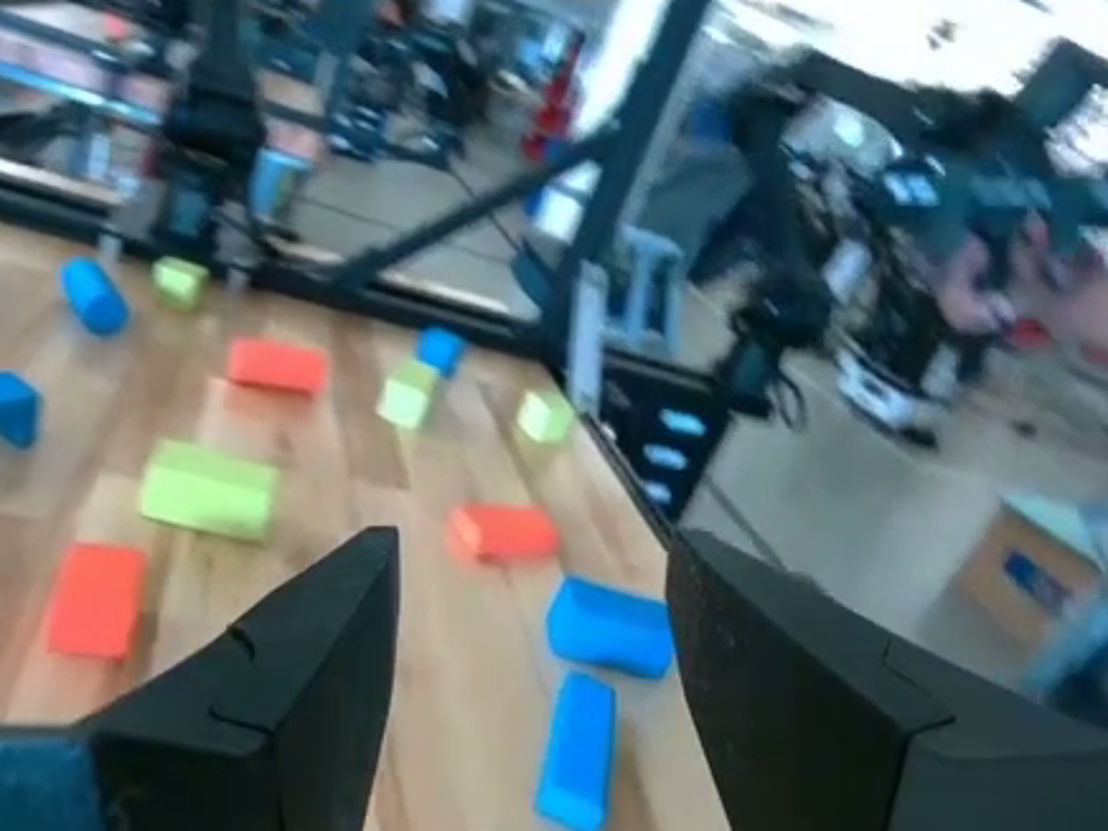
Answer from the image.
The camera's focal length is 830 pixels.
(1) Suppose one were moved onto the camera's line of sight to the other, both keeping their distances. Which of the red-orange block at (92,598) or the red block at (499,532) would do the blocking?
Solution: the red-orange block
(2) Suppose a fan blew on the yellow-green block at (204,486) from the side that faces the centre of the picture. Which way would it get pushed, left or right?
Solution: left
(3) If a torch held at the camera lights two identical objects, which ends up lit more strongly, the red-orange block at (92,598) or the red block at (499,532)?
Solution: the red-orange block
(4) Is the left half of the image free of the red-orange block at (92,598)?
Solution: no
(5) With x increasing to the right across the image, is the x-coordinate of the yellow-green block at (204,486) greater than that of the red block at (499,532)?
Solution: no
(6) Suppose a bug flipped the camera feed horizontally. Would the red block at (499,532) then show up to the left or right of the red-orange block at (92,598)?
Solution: left
